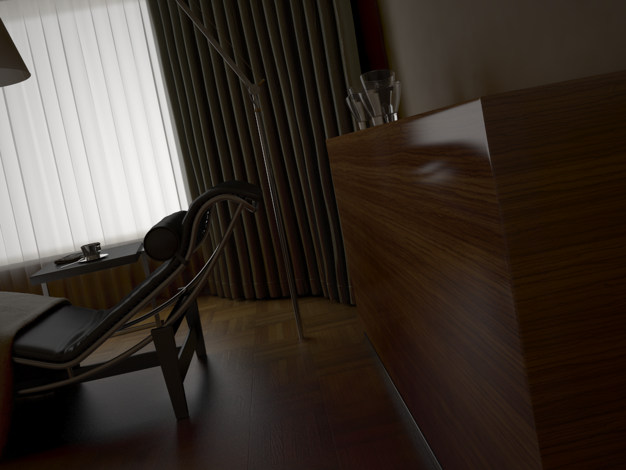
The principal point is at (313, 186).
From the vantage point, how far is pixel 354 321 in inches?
104

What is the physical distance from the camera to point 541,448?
2.26 ft

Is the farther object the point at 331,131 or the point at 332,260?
the point at 332,260

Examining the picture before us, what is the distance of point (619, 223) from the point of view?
0.68m

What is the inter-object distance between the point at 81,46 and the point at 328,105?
6.28 ft

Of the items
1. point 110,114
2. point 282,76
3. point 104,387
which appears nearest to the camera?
point 104,387

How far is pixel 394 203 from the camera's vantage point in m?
1.24

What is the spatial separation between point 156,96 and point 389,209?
2.81 metres

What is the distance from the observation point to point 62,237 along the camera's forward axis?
3.69 meters

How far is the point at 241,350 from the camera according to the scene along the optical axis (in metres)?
2.55

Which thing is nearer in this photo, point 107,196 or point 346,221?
point 346,221

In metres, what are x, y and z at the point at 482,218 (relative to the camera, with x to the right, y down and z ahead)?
(0.23, 0.04, 0.72)

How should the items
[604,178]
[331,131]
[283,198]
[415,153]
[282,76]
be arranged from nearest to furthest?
[604,178] → [415,153] → [331,131] → [282,76] → [283,198]

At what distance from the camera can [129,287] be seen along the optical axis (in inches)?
147

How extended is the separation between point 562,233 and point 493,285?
12 centimetres

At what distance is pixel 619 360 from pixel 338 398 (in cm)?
134

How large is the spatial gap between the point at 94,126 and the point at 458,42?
106 inches

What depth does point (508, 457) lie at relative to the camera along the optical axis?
807 mm

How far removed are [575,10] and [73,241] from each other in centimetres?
344

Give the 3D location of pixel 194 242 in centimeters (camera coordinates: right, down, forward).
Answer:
(-43, 20, 196)

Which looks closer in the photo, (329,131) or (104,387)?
(104,387)

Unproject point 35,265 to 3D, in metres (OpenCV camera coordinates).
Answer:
(-1.90, 0.54, 3.70)

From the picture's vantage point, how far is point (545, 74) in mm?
1321
